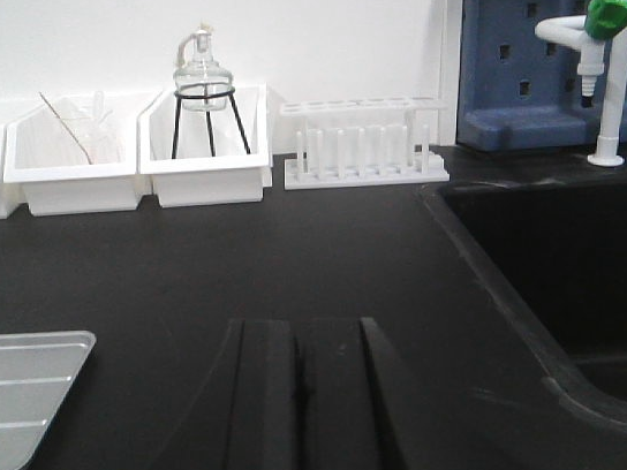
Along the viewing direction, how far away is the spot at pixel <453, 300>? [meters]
0.492 meters
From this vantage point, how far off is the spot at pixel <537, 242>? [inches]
30.0 inches
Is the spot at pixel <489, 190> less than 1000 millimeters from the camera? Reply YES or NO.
YES
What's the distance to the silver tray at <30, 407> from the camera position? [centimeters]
37.9 centimeters
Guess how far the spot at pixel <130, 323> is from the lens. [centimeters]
48.0 centimeters
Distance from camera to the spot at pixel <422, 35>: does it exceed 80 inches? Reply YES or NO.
NO
